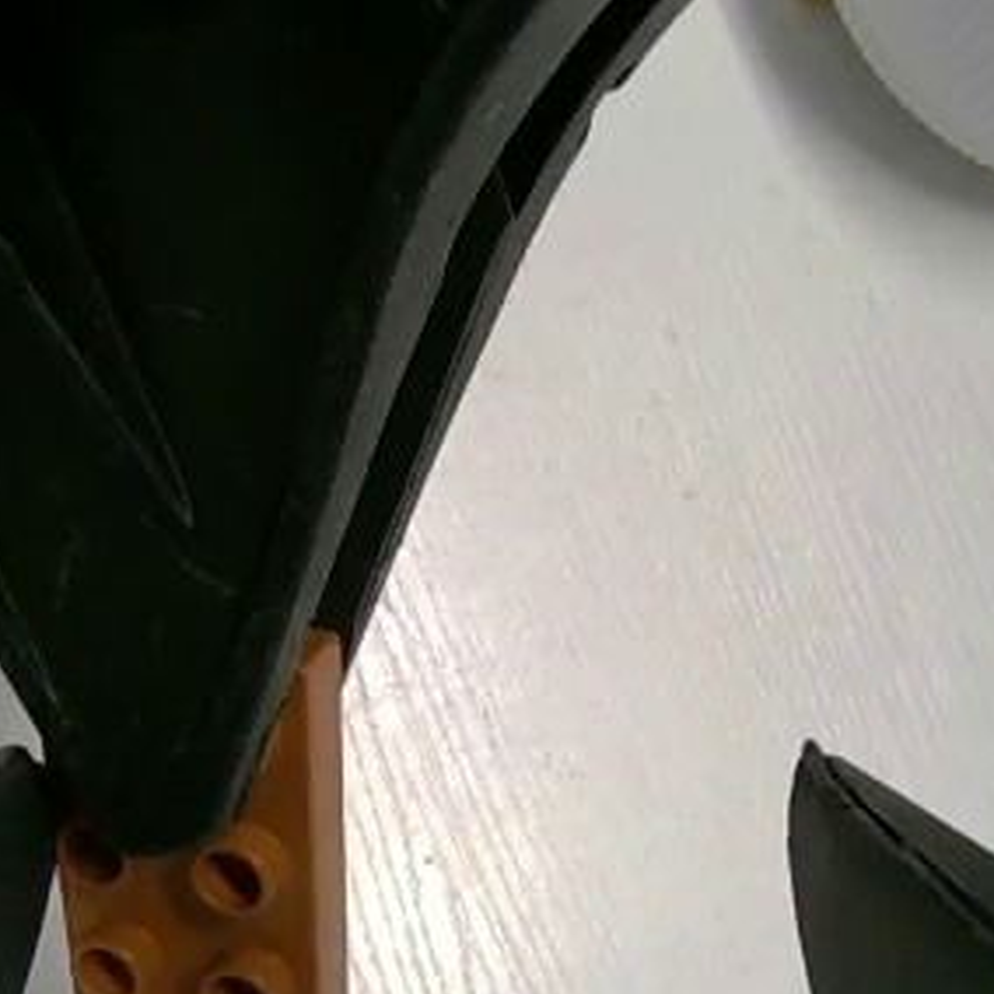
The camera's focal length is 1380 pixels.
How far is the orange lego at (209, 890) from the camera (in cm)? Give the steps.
Actual span: about 3.1 cm
Edge pixels: (64, 894), (344, 888)
Span in the image = sqrt((344 - 64)^2 + (894 - 888)^2) = 280 px
Depth = focal length * actual span / span in the image = 1380 * 3.1 / 280 = 15.3 cm
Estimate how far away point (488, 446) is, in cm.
32.3
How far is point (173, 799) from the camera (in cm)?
13.0
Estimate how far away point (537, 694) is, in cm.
31.6
